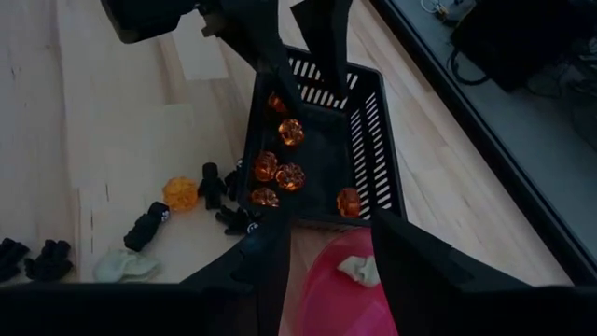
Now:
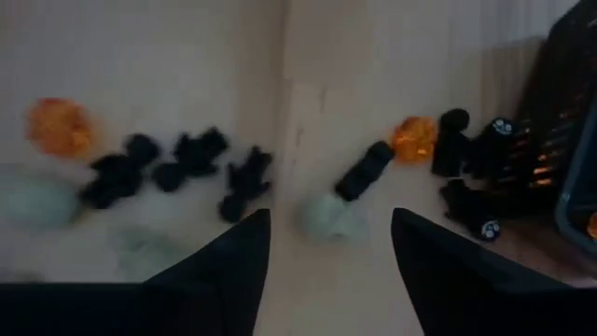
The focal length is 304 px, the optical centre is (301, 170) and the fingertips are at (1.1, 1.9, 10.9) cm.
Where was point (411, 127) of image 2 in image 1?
[172, 185]
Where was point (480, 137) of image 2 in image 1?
[229, 174]
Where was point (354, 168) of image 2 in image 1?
[135, 226]
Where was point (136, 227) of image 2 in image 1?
out of view
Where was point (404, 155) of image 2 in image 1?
[175, 205]
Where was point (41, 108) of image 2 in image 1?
out of view
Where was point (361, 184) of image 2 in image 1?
[146, 235]
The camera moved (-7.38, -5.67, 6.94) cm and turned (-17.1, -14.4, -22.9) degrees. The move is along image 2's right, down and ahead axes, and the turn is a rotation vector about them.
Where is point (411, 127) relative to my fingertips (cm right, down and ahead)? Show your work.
Match in image 1: (172, 185)
Lens distortion: small
Corrected for the turn = (172, 185) rotated by (17.1, 14.4, 22.9) degrees = (272, 60)
Parallax in x = 272 - 411 = -139 px
Pixels from centre = 272 - 301 = -29 px
Depth = (focal length * move right - pixels from centre * move ahead) / parallax = (304 * (-7.38) - (-29) * 6.94) / (-139) = (-2243.52 - (-201.26)) / (-139) = -2042.26 / (-139) = 14.7 cm
Right of the camera = (x - centre x) * depth / focal length = (411 - 301) * 14.7 / 304 = 5.3 cm
Down from the camera = (y - centre y) * depth / focal length = (127 - 170) * 14.7 / 304 = -2.1 cm
Offset = (right, down, depth) - fingertips = (5.3, -2.1, 14.7) - (1.1, 1.9, 10.9) = (4.2, -4.0, 3.8) cm
Between the fingers? no
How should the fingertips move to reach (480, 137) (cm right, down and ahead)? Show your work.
Match in image 1: (229, 174)
Lens distortion: small
Corrected for the turn = (229, 174) rotated by (17.1, 14.4, 22.9) degrees = (326, 70)
Parallax in x = 326 - 480 = -154 px
Pixels from centre = 326 - 301 = 25 px
Depth = (focal length * move right - pixels from centre * move ahead) / parallax = (304 * (-7.38) - 25 * 6.94) / (-154) = (-2243.52 - 173.5) / (-154) = -2417.02 / (-154) = 15.7 cm
Right of the camera = (x - centre x) * depth / focal length = (480 - 301) * 15.7 / 304 = 9.2 cm
Down from the camera = (y - centre y) * depth / focal length = (137 - 170) * 15.7 / 304 = -1.7 cm
Offset = (right, down, depth) - fingertips = (9.2, -1.7, 15.7) - (1.1, 1.9, 10.9) = (8.1, -3.6, 4.8) cm
Between the fingers? no
